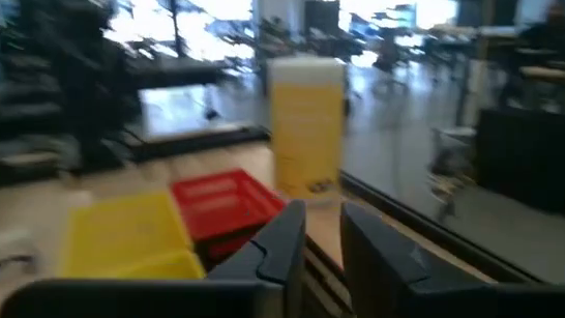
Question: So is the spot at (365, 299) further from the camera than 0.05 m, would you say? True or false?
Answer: true

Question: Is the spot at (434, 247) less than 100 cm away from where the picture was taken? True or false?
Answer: true

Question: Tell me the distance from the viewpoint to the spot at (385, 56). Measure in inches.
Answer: 155.4 in

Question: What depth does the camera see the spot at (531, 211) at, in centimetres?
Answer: 208.4 cm

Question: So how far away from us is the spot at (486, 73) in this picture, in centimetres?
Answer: 292.3 cm

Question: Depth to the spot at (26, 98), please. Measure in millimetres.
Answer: 955 mm

